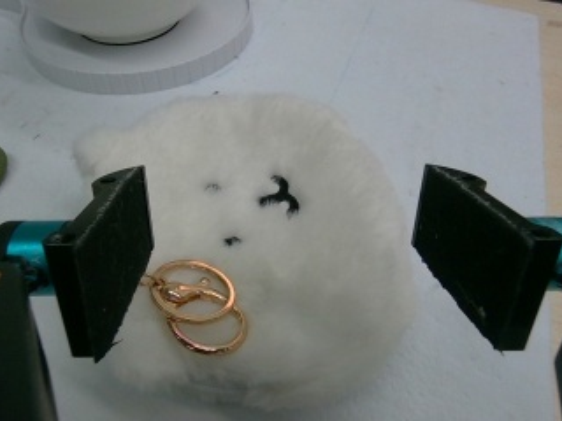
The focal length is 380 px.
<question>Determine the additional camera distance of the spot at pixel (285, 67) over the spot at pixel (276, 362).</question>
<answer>About 12.2 cm</answer>
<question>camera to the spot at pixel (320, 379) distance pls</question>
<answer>About 13.5 cm</answer>
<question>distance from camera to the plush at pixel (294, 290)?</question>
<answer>About 15.0 cm</answer>
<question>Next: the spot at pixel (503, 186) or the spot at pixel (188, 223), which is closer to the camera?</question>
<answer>The spot at pixel (188, 223)</answer>
